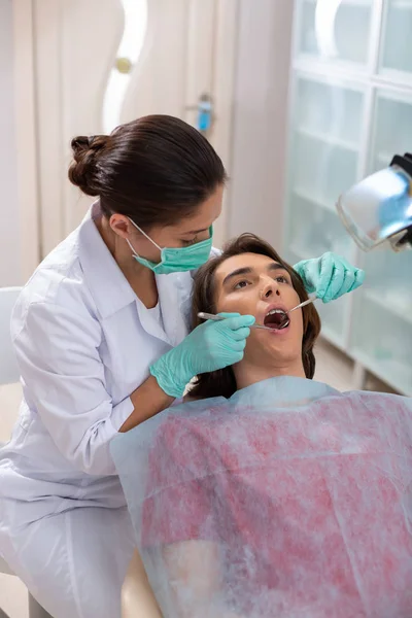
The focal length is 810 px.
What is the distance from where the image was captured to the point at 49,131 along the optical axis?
342 centimetres

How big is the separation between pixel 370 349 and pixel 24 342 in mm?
2006

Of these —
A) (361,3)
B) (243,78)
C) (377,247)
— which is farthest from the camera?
(243,78)

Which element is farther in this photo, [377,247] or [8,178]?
[8,178]

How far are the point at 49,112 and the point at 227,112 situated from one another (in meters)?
0.76

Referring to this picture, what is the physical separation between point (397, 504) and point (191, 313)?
1.78 ft

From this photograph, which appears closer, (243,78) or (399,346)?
(399,346)

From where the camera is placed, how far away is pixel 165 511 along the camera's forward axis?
127 centimetres

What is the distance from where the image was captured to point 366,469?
130cm

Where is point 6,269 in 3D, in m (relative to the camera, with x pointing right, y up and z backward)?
(-0.88, 0.17, -3.58)

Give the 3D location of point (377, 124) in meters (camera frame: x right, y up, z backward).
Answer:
(0.62, 0.67, -2.95)

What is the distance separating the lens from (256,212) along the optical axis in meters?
3.79

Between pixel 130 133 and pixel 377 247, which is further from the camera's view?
pixel 130 133

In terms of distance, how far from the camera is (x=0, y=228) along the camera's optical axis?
3512mm

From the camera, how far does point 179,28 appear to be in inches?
135

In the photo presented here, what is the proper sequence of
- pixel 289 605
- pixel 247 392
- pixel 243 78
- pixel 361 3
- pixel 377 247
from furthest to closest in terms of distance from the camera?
pixel 243 78
pixel 361 3
pixel 247 392
pixel 289 605
pixel 377 247

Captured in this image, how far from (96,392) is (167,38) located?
244cm

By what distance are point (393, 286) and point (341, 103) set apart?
30.1 inches

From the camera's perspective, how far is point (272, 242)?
3.81 meters

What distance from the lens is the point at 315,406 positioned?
4.62 ft

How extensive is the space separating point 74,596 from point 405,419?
631 millimetres

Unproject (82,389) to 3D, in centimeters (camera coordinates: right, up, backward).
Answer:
(-20, -13, -133)

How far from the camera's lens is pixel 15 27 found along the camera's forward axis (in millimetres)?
3211
